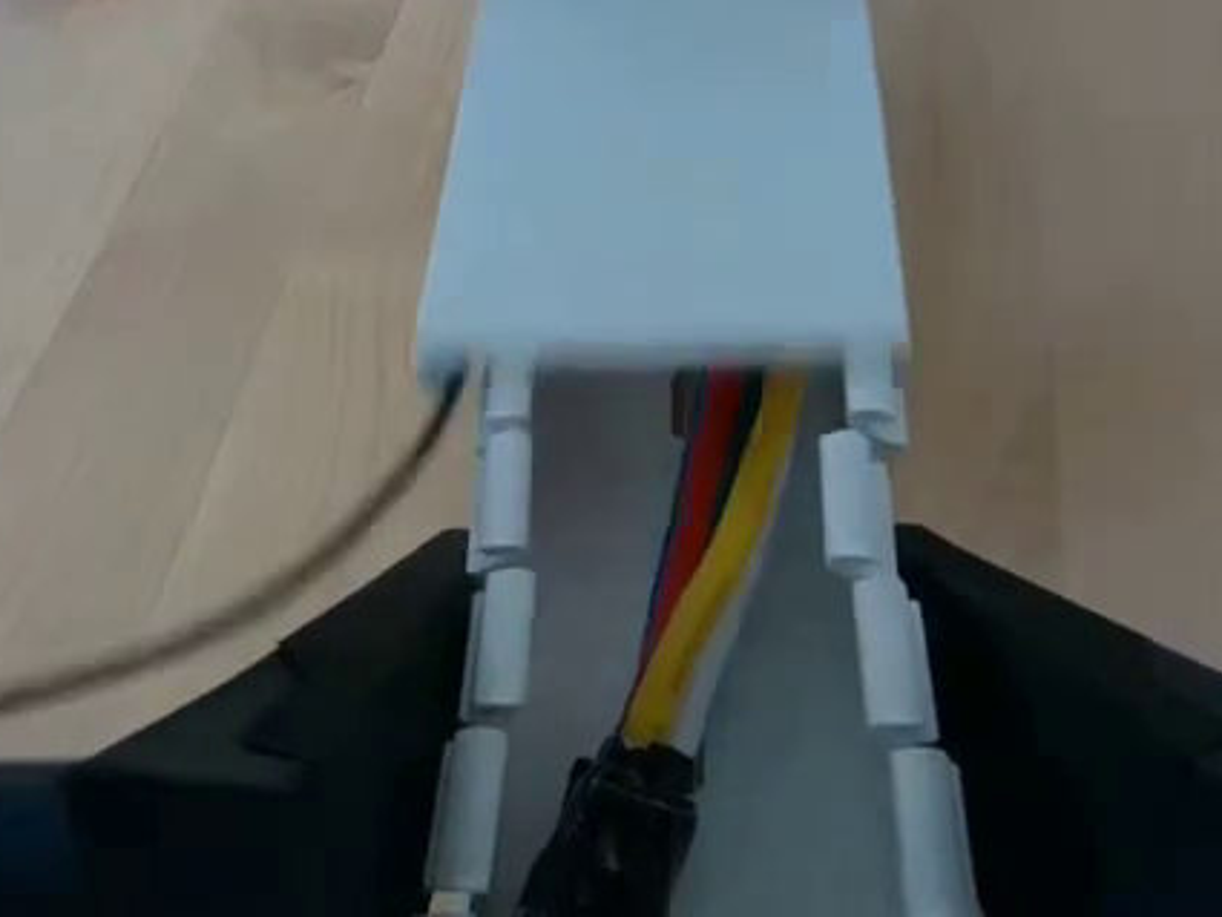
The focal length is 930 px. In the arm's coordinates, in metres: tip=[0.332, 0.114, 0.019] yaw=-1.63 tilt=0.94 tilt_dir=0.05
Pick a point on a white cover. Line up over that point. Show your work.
White cover: pixel (659, 116)
Spot straight below the gripper: (693, 570)
Offset right in the picture ≈ 0.000 m
Offset up in the picture ≈ 0.044 m
Picture right, in the arm's axes = (cos(yaw), sin(yaw)) = (cos(-1.63), sin(-1.63)) = (-0.059, -0.998)
Picture up, in the arm's axes = (-sin(yaw), cos(yaw)) = (0.998, -0.059)
Move = offset right * picture right + offset up * picture up = 0.000 * (-0.059, -0.998) + 0.044 * (0.998, -0.059) = (0.044, -0.003) m
Target = tip + move = (0.332, 0.114) + (0.044, -0.003) = (0.376, 0.111) m
Distance to move = sqrt(0.044^2 + (-0.003)^2) = 0.044 m
Already lined up (within 0.02 m)? 0.044 >= 0.02, so no
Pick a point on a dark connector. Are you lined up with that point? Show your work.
Dark connector: pixel (616, 817)
Spot straight below the gripper: (693, 570)
Offset right in the picture ≈ -0.008 m
Offset up in the picture ≈ -0.028 m
Picture right, in the arm's axes = (cos(yaw), sin(yaw)) = (cos(-1.63), sin(-1.63)) = (-0.059, -0.998)
Picture up, in the arm's axes = (-sin(yaw), cos(yaw)) = (0.998, -0.059)
Move = offset right * picture right + offset up * picture up = -0.008 * (-0.059, -0.998) + (-0.028) * (0.998, -0.059) = (-0.027, 0.010) m
Target = tip + move = (0.332, 0.114) + (-0.027, 0.010) = (0.305, 0.124) m
Distance to move = sqrt((-0.027)^2 + 0.010^2) = 0.029 m
Lined up (within 0.02 m)? 0.029 >= 0.02, so no
